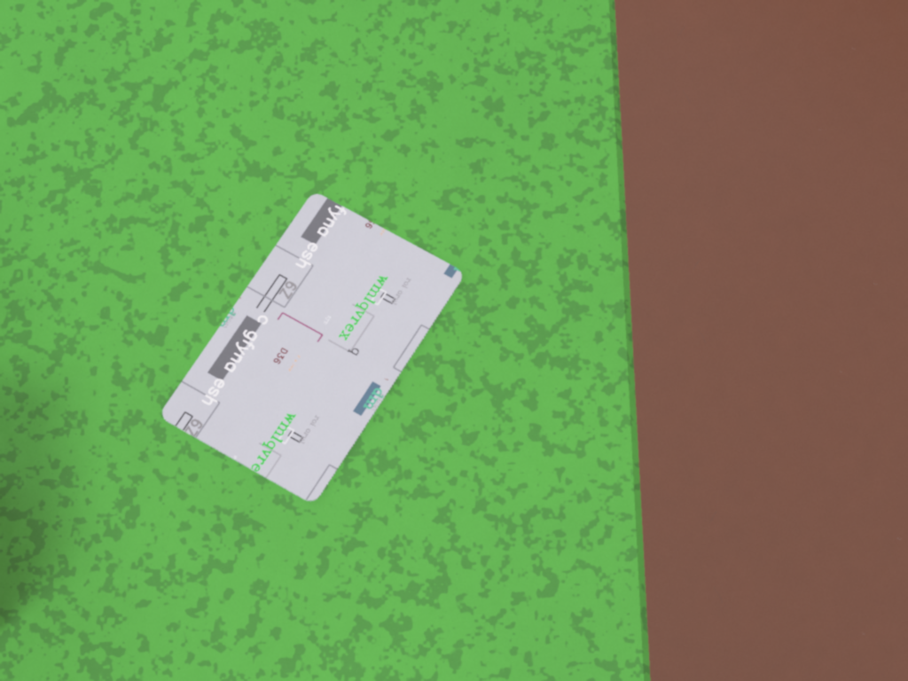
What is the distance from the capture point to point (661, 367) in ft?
5.51

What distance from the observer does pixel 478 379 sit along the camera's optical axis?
79.2 centimetres

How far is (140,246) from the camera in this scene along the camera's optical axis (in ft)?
2.66

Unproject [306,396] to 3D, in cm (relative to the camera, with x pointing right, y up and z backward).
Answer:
(-4.4, -1.7, -78.9)

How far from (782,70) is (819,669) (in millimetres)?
408

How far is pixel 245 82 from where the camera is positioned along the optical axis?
832mm

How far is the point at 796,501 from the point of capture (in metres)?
1.64

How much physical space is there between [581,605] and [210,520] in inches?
4.32

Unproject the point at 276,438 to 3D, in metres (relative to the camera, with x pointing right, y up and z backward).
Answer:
(-0.052, -0.029, -0.784)

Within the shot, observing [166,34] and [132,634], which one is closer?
[132,634]

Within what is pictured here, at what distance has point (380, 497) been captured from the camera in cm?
77.7

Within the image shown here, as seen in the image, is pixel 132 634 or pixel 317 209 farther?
pixel 317 209

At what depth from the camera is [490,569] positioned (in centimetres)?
76.8

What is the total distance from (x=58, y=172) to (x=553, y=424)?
17.2 centimetres

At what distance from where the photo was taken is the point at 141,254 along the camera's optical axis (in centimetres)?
80.9

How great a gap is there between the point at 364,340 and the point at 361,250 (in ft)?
0.10

